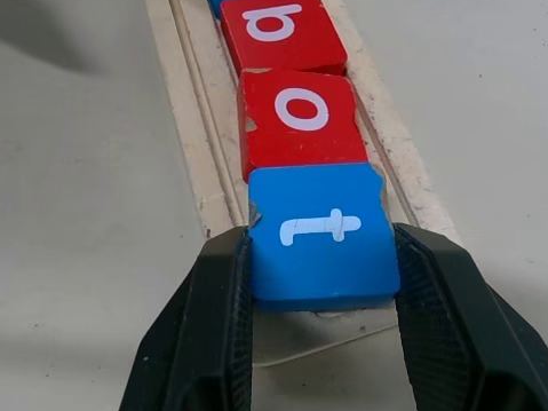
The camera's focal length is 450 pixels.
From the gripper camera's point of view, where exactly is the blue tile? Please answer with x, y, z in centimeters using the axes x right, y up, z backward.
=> (0.9, -1.1, -8.8)
